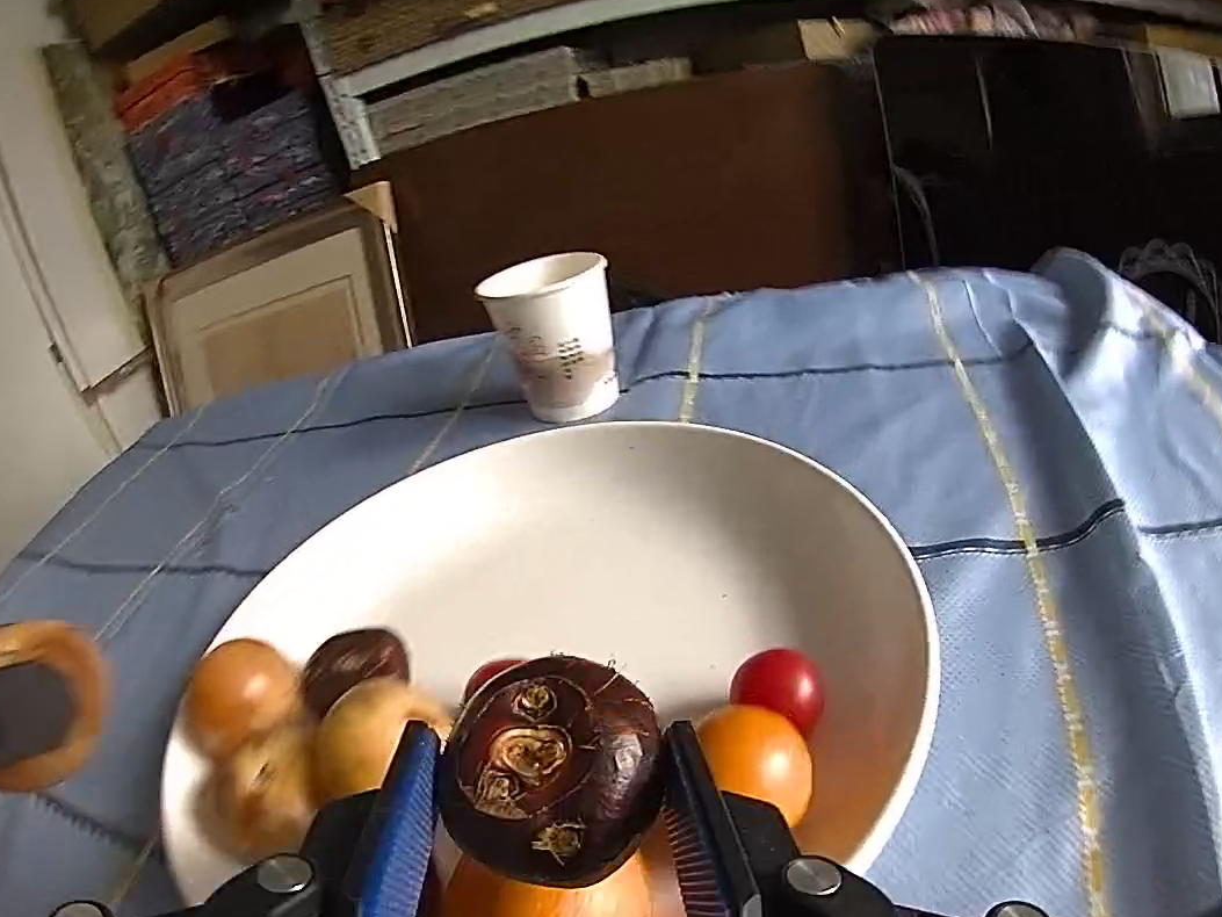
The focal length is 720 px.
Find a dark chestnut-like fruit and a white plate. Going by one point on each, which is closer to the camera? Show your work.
Dark chestnut-like fruit: at (550, 787), depth ≈ 10.7 cm
White plate: at (666, 551), depth ≈ 28.3 cm
Comparison: 10.7 < 28.3
Answer: dark chestnut-like fruit
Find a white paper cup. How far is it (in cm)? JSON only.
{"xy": [550, 311], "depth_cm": 36.2}
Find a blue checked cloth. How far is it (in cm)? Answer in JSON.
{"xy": [1047, 378], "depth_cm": 29.7}
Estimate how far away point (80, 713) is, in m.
0.123
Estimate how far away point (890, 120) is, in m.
0.812
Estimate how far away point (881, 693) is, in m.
0.182
